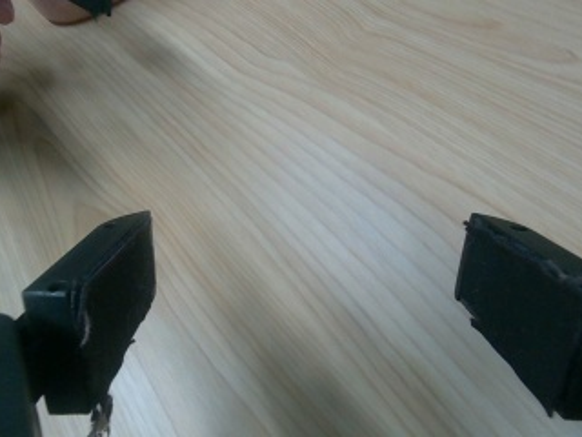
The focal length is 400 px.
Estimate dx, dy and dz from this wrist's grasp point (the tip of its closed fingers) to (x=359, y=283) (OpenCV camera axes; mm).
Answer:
(23, 17, 32)

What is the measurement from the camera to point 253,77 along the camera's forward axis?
0.213 meters

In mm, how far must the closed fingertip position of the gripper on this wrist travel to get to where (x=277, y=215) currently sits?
52

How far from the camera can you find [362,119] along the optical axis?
0.617 feet

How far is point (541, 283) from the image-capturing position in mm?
74

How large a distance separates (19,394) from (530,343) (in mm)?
84

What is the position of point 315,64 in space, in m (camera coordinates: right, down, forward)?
(0.013, -0.083, 0.213)

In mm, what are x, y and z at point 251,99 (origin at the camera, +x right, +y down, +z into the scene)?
(-20, -62, 203)

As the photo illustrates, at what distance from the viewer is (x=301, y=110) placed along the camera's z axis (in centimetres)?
19.5

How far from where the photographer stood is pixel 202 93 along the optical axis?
0.688 feet

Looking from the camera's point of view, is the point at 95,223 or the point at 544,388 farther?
the point at 95,223

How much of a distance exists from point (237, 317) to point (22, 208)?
12.0cm

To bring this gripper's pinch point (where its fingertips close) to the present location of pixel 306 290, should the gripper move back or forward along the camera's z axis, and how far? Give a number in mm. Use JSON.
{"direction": "forward", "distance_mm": 32}

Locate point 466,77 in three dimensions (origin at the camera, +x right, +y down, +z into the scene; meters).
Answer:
(0.085, -0.068, 0.196)

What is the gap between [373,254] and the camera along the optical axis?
0.150 meters

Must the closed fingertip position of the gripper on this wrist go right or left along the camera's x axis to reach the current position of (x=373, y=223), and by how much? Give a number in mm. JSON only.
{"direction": "right", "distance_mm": 30}

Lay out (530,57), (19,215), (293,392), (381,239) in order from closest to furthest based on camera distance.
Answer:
(293,392), (381,239), (19,215), (530,57)

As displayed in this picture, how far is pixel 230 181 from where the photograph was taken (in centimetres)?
17.6

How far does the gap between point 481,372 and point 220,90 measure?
6.82 inches

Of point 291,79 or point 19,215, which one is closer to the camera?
point 19,215

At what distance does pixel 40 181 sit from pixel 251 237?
113 mm

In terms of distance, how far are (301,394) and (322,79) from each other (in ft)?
0.498

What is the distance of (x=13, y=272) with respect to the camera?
159 millimetres

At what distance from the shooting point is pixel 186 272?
153mm

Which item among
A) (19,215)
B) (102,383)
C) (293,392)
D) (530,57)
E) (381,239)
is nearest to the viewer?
(102,383)

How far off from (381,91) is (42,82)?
19.8 centimetres

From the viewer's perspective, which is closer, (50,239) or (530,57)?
(50,239)
